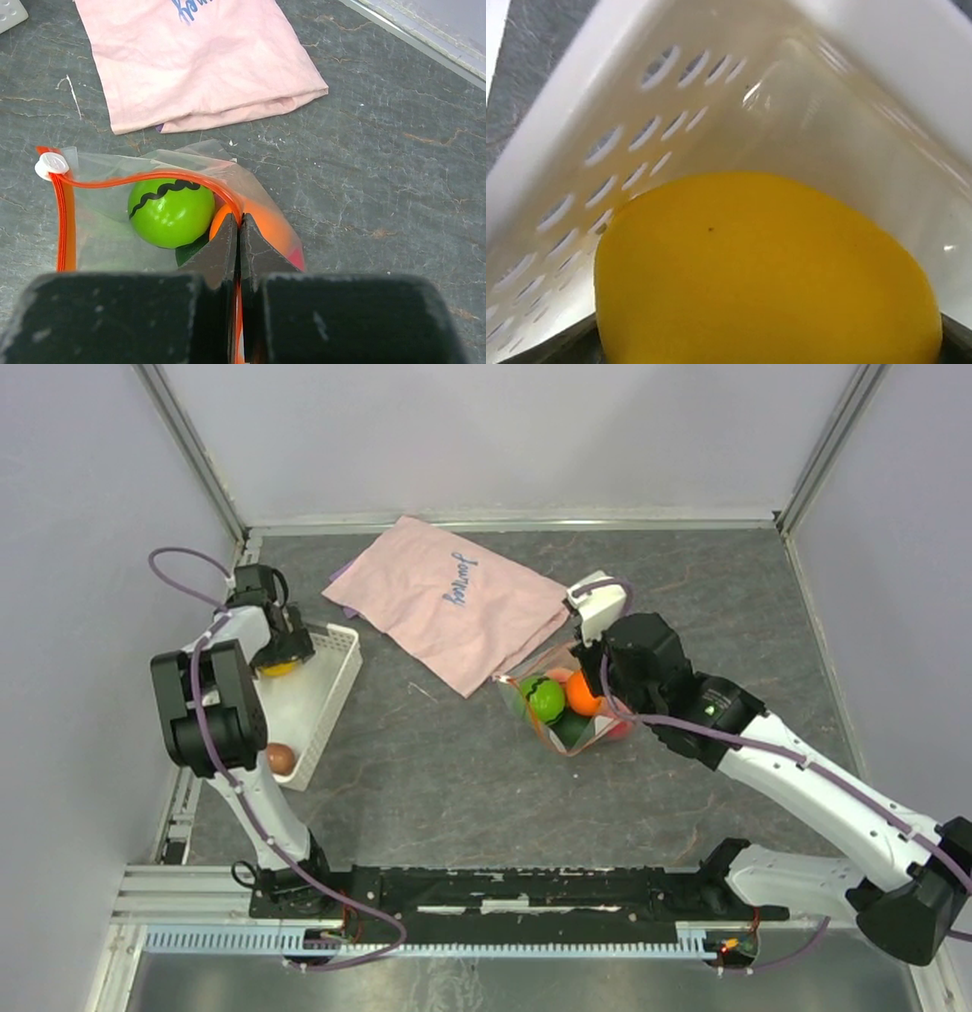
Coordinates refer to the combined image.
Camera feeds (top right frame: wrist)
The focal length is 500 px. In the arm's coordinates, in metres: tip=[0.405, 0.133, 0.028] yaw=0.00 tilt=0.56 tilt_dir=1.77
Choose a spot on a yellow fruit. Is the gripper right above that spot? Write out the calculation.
Yellow fruit: at (765, 316)
Spot straight below the gripper: (764, 315)
Gap right in the image: about 0.006 m
Gap up in the image: about 0.022 m
Image right, in the arm's axes = (cos(yaw), sin(yaw)) = (cos(0.00), sin(0.00)) = (1.000, 0.000)
Image up, in the arm's axes = (-sin(yaw), cos(yaw)) = (0.000, 1.000)
Move = gap right * image right + gap up * image up = 0.006 * (1.000, 0.000) + 0.022 * (0.000, 1.000) = (0.006, 0.022) m
Target = tip + move = (0.405, 0.133) + (0.006, 0.022) = (0.411, 0.155) m
Distance to move = sqrt(0.006^2 + 0.022^2) = 0.023 m
Lined up (within 0.02 m)? 0.023 >= 0.02, so no
